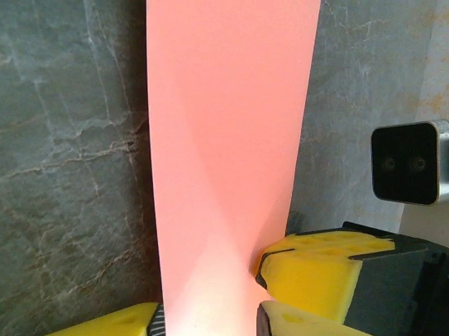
<question>Does the ray from the fingers go within 2 centimetres of the paper at 224,149?</question>
<answer>no</answer>
<question>if the hand moves 2.4 centimetres straight ahead, does it still fall short of the paper at 224,149</question>
<answer>yes</answer>
